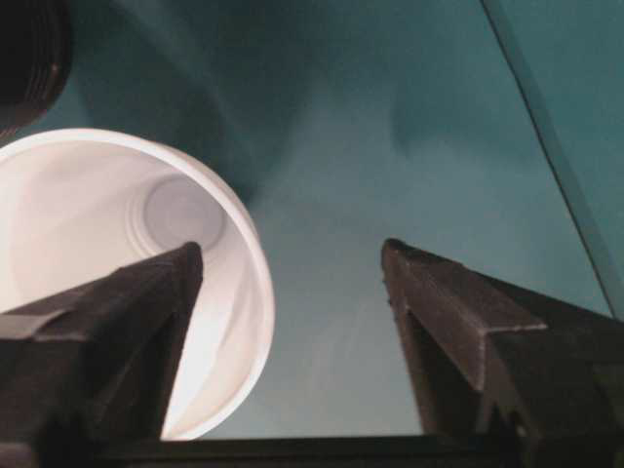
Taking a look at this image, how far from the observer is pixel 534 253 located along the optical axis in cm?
21.4

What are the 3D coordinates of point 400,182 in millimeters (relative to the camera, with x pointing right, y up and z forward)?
(30, 20, 210)

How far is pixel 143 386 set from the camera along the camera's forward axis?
5.30 inches

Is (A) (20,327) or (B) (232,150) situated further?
(B) (232,150)

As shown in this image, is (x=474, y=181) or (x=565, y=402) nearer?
(x=565, y=402)

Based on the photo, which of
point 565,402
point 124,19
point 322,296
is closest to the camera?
point 565,402

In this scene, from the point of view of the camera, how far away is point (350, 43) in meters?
0.197

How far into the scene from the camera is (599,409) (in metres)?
0.076

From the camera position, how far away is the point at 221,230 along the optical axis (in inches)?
8.39

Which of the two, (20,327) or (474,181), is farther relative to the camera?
(474,181)

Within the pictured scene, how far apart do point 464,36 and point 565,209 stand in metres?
0.066

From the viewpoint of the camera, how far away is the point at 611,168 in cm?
20.3

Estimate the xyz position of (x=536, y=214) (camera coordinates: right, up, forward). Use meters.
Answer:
(0.076, 0.009, 0.210)

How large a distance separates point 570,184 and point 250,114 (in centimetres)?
10.7

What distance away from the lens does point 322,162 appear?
209 mm

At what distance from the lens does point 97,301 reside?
0.356 ft

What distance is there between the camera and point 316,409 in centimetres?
23.9

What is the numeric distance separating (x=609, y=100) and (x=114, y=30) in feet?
0.515

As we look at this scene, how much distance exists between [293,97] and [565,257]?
4.15 inches

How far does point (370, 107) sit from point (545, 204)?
0.066 m

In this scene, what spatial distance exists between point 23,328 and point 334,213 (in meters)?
0.132

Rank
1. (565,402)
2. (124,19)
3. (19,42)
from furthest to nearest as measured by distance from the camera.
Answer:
(124,19) > (19,42) > (565,402)

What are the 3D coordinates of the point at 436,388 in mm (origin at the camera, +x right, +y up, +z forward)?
(27, -31, 133)
